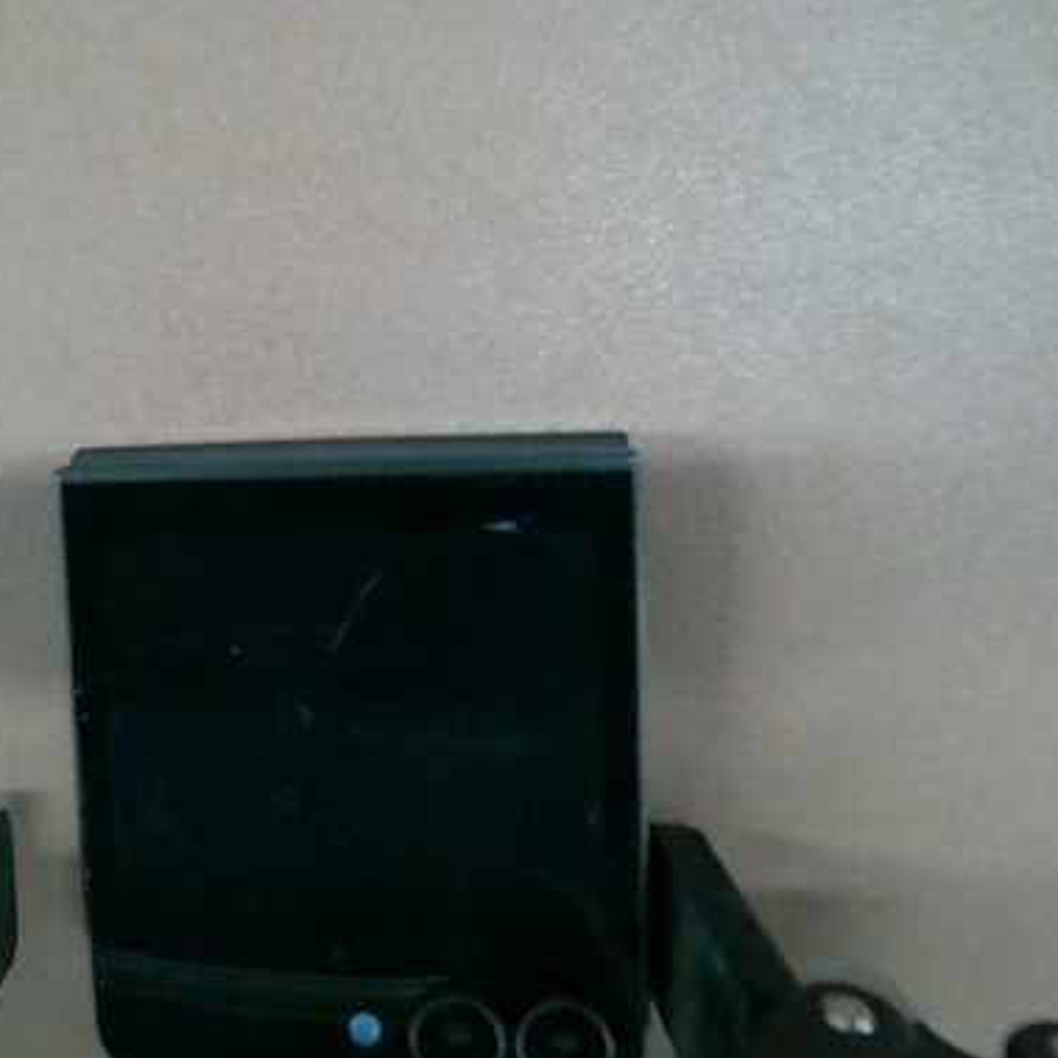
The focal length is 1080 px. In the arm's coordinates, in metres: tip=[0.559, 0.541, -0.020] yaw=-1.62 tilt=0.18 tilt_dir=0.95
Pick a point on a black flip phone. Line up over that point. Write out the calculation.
Black flip phone: pixel (353, 752)
Spot straight below the gripper: (340, 841)
Offset right in the image ≈ 0.009 m
Offset up in the image ≈ 0.023 m
Image right, in the arm's axes = (cos(yaw), sin(yaw)) = (cos(-1.62), sin(-1.62)) = (-0.049, -0.999)
Image up, in the arm's axes = (-sin(yaw), cos(yaw)) = (0.999, -0.049)
Move = offset right × image right + offset up × image up = 0.009 × (-0.049, -0.999) + 0.023 × (0.999, -0.049) = (0.023, -0.010) m
Goal = tip + move = (0.559, 0.541) + (0.023, -0.010) = (0.582, 0.531) m
Distance to move = √(0.023² + (-0.010)²) = 0.025 m
Already lined up (within 0.02 m)? 0.025 ≥ 0.02, so no
